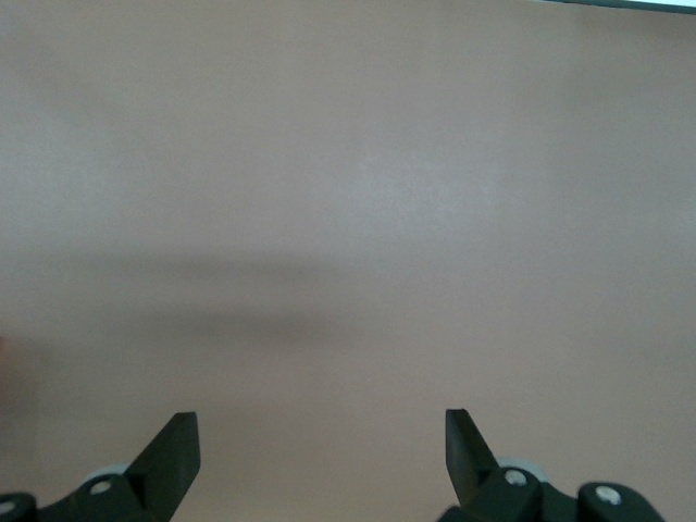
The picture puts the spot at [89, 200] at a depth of 58 cm.
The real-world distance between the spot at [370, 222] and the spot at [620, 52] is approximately 42 cm.
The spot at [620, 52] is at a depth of 58 cm.
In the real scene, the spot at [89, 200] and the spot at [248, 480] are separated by 46 cm, point to point.
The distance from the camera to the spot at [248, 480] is 62 cm.
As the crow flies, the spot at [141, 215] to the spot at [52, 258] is 14 cm.
